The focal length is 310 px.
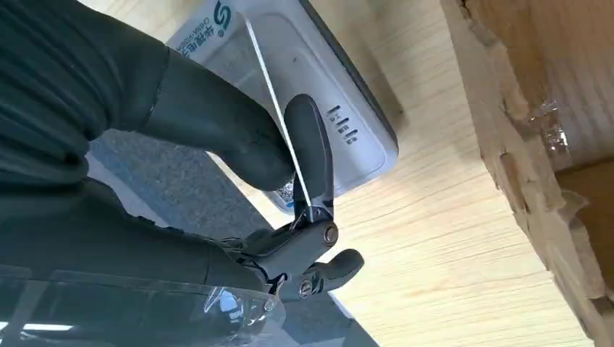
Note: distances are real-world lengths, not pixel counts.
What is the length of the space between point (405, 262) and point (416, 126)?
0.401 feet

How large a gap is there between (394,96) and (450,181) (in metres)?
0.071

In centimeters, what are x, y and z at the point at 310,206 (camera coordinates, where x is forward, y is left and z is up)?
(12.7, -0.1, -1.2)

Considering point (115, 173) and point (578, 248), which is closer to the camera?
point (578, 248)

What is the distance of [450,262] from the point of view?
0.248 metres

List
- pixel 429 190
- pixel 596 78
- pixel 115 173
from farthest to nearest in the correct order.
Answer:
pixel 115 173 → pixel 429 190 → pixel 596 78

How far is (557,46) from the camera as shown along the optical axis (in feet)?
0.370

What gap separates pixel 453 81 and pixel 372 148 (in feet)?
0.192

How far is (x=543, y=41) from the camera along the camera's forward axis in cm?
11.4

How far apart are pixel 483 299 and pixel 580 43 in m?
0.228

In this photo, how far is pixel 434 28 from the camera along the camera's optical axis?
0.157m

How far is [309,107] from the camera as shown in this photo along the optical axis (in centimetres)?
12.5

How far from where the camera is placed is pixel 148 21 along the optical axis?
0.625 feet

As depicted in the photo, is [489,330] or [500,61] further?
[489,330]

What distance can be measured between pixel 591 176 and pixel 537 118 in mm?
27

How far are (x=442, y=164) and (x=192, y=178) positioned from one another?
1381 mm

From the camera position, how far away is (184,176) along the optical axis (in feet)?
4.718

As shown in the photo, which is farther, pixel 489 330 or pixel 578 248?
pixel 489 330

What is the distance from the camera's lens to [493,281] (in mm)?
254

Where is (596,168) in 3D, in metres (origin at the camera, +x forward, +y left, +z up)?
(0.112, -0.104, 0.003)

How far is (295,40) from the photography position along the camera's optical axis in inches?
5.46

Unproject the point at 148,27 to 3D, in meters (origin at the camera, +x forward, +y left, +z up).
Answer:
(0.193, 0.099, 0.093)

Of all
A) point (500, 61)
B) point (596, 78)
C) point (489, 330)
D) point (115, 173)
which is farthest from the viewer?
point (115, 173)
